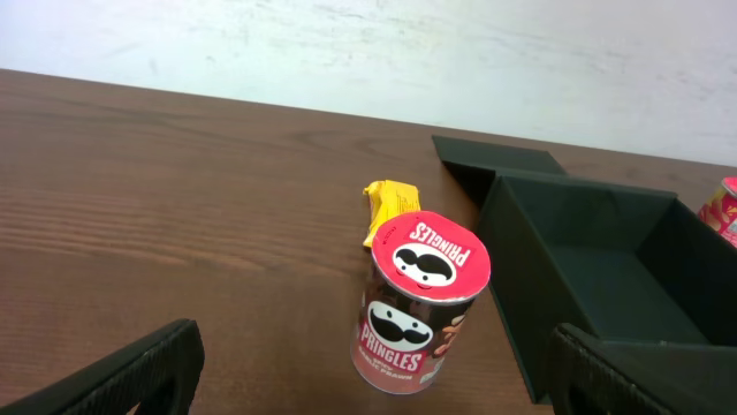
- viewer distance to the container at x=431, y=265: 21 centimeters
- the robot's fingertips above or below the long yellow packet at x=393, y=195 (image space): below
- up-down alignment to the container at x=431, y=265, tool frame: down by 5 centimeters
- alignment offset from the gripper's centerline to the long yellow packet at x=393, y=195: right by 2 centimeters, down by 8 centimeters
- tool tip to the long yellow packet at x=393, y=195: 29 centimeters
